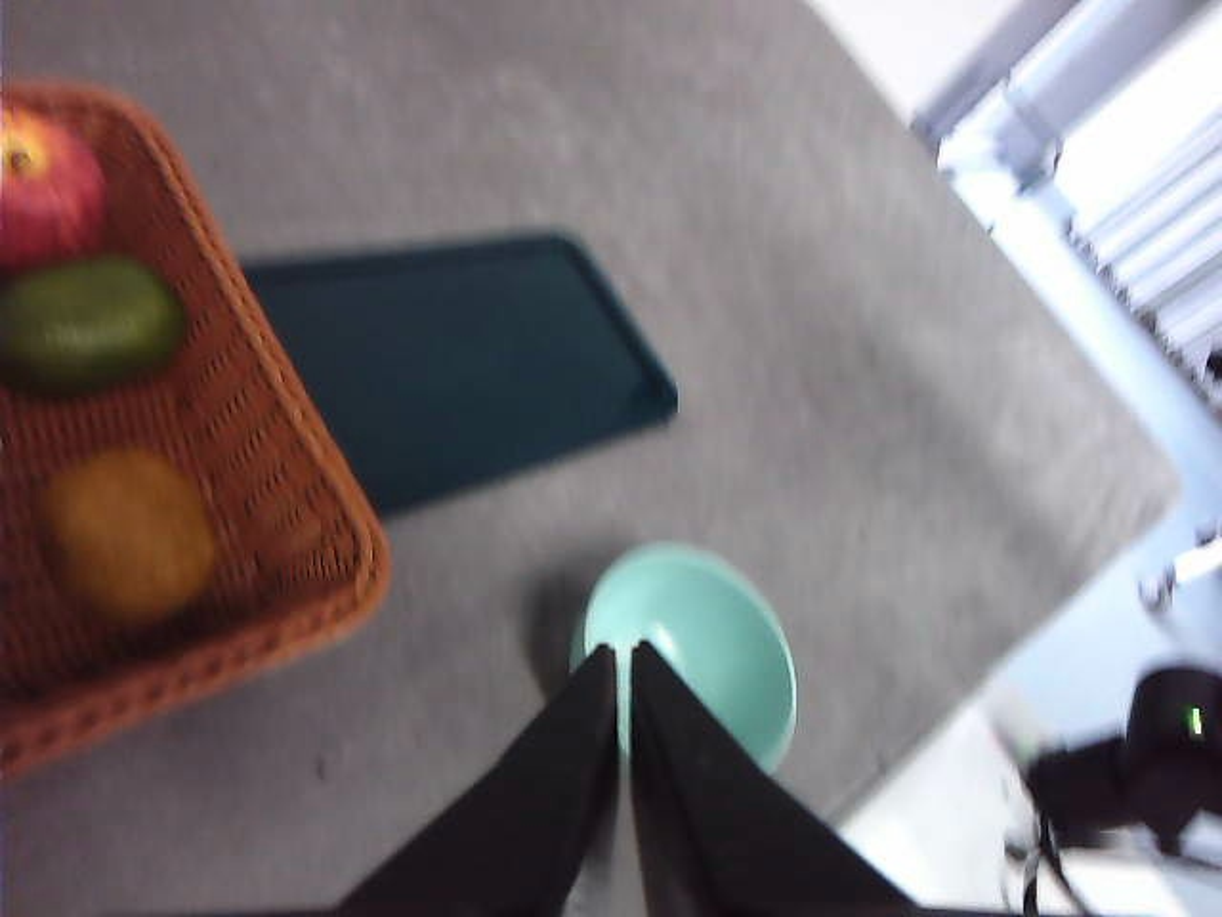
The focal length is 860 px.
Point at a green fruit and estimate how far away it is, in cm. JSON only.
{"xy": [96, 323], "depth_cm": 35.4}
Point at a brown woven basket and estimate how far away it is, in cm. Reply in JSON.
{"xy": [302, 572], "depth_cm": 37.0}
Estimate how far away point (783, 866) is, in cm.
7.1
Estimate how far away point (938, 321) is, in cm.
82.0
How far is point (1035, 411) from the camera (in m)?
0.820
